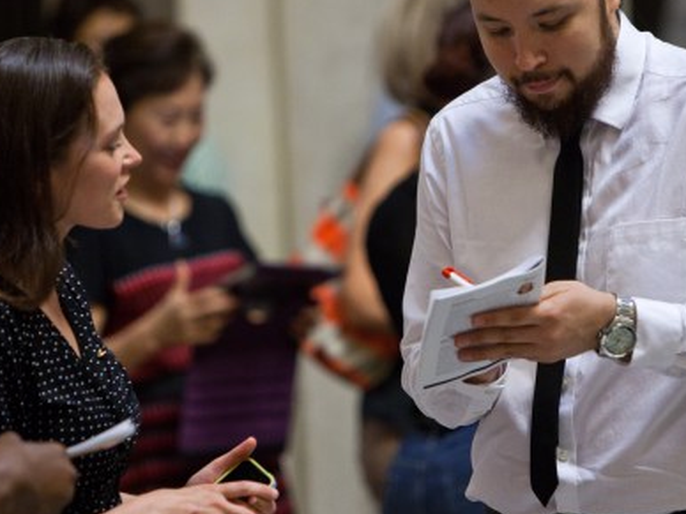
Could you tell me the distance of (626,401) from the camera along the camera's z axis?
5.68 meters

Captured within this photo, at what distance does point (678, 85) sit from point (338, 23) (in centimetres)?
724

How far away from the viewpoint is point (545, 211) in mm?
5820

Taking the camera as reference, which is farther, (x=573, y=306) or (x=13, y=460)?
(x=573, y=306)

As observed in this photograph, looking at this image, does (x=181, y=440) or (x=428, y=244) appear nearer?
(x=428, y=244)

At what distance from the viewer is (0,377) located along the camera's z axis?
5270mm

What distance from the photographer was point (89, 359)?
18.3 ft

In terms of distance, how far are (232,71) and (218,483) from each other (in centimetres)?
775

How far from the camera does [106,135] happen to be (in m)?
5.63

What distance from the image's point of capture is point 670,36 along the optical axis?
1605 cm

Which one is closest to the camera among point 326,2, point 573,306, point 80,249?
point 573,306

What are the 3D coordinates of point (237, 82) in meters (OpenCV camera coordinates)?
(-0.38, -0.64, 13.06)

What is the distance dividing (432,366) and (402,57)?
11.4 feet

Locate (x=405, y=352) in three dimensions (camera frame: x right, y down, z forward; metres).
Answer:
(0.11, 0.16, 6.01)

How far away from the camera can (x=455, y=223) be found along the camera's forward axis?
596 cm

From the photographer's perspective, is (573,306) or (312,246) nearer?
(573,306)

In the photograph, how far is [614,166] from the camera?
5.73 metres

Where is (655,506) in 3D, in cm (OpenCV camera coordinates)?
(49, 39, 563)

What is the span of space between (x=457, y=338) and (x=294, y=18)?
775cm

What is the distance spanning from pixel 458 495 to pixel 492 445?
1.57 metres

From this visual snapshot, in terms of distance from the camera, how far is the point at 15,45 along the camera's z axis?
18.4 feet

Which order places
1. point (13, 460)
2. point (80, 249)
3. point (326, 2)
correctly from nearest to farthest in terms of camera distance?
point (13, 460) → point (80, 249) → point (326, 2)

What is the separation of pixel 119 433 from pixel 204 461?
4.67 m
